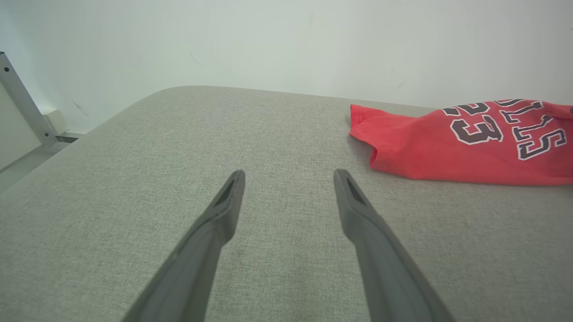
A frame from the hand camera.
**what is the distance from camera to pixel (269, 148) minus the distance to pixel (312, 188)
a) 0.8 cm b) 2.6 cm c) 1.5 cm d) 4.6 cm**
d)

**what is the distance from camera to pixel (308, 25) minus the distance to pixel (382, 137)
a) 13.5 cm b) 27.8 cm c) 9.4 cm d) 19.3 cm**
b)

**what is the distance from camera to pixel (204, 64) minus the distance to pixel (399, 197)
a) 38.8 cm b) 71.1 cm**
a)

